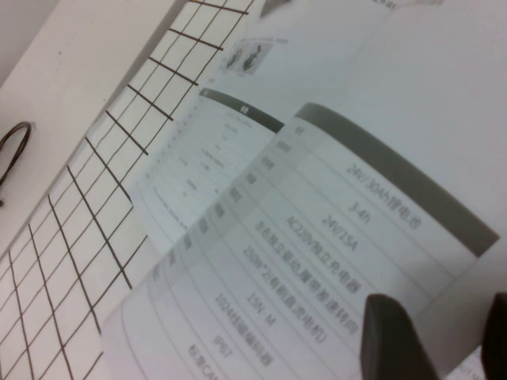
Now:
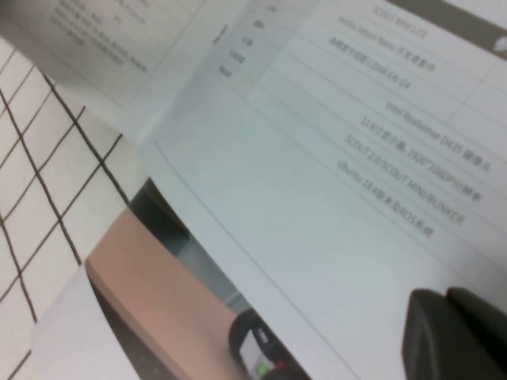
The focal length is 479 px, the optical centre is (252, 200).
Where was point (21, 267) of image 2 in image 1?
out of view
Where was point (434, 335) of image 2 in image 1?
on the gripper
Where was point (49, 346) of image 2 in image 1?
out of view
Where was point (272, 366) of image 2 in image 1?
out of view
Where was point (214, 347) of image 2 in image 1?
out of view
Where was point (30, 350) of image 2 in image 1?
out of view
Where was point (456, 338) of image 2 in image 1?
on the gripper
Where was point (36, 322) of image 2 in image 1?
out of view
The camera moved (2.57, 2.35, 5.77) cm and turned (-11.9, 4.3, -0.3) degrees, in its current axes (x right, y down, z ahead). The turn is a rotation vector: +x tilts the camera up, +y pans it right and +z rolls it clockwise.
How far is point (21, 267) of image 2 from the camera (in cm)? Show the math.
In image 1: out of view, so can't triangulate
Estimated depth ≈ 29.0 cm
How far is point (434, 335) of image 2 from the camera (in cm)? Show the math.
In image 1: it moves with the camera, so can't triangulate
Estimated depth ≈ 9.5 cm
